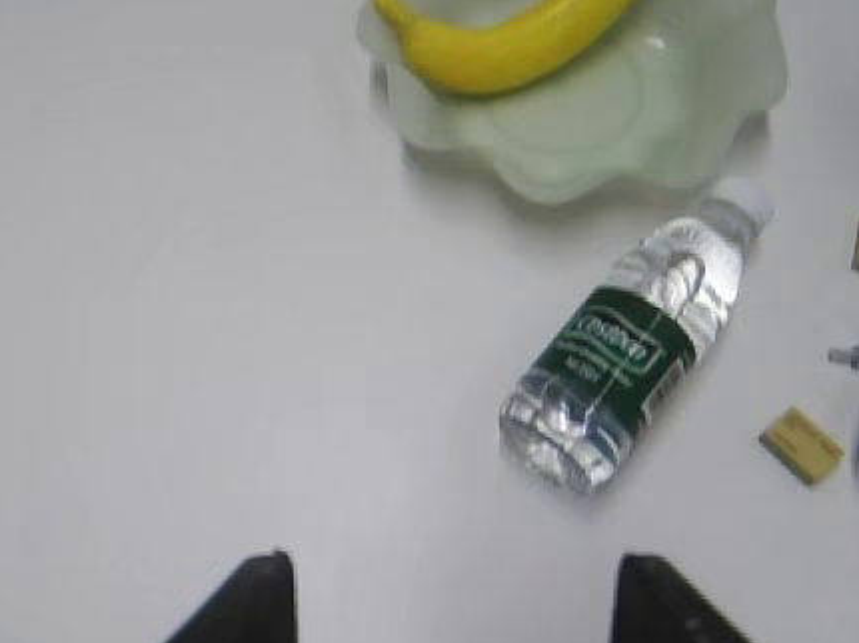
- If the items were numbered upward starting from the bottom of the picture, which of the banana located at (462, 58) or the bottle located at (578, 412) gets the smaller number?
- the bottle
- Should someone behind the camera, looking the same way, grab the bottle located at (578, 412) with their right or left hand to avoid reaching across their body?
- right
